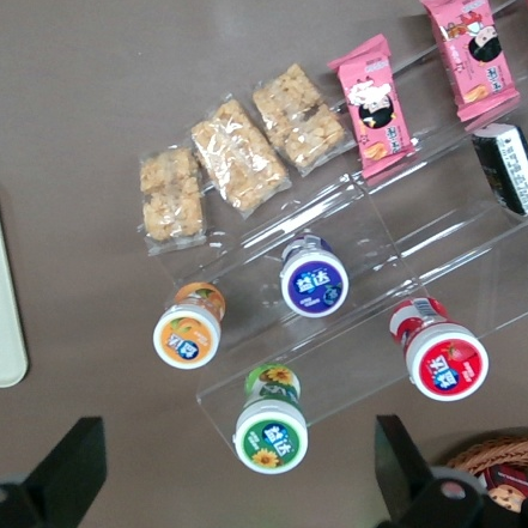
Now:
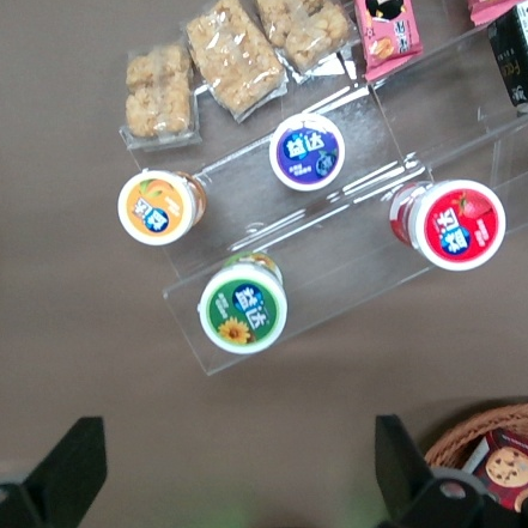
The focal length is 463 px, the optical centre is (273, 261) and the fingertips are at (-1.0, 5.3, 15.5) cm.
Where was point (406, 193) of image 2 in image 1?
[404, 311]
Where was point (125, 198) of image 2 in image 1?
[159, 333]
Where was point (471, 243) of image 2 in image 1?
[459, 380]
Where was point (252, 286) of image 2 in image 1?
[277, 425]
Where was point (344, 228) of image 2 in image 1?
[350, 337]
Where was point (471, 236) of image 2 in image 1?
[459, 375]
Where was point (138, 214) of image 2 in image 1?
[171, 346]
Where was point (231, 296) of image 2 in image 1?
[261, 433]
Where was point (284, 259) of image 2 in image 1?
[300, 367]
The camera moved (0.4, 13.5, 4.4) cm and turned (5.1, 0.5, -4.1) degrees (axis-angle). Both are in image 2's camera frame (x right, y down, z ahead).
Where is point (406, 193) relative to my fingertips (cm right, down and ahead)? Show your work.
Same point in image 1: (404, 311)
Lens distortion: small
Corrected for the turn = (404, 311) rotated by (-5.1, -0.5, 4.1) degrees = (396, 362)
Shift in y = 362 − 193 = 169 px
Pixels from centre = 362 − 261 = 101 px
Depth = (focal length × move down − pixels from centre × move ahead) / shift = (463 × 13.5 − 101 × 4.4) / 169 = (6250.5 − 444.4) / 169 = 5806.1 / 169 = 34.4 cm
Right of the camera = (x − centre x) × depth / focal length = (406 − 273) × 34.4 / 463 = 9.9 cm
Down from the camera = (y − centre y) × depth / focal length = (193 − 261) × 34.4 / 463 = -5.1 cm
Offset = (right, down, depth) − fingertips = (9.9, -5.1, 34.4) − (-1.0, 5.3, 15.5) = (10.9, -10.4, 18.9) cm
Would closing now pinch that exact spot? no
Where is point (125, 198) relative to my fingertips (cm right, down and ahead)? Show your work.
Same point in image 1: (159, 333)
Lens distortion: small
Corrected for the turn = (159, 333) rotated by (-5.1, -0.5, 4.1) degrees = (146, 367)
Shift in y = 367 − 198 = 169 px
Pixels from centre = 367 − 261 = 106 px
Depth = (focal length × move down − pixels from centre × move ahead) / shift = (463 × 13.5 − 106 × 4.4) / 169 = (6250.5 − 466.4) / 169 = 5784.1 / 169 = 34.2 cm
Right of the camera = (x − centre x) × depth / focal length = (125 − 273) × 34.2 / 463 = -10.9 cm
Down from the camera = (y − centre y) × depth / focal length = (198 − 261) × 34.2 / 463 = -4.7 cm
Offset = (right, down, depth) − fingertips = (-10.9, -4.7, 34.2) − (-1.0, 5.3, 15.5) = (-9.9, -10.0, 18.7) cm
Would closing now pinch that exact spot? no
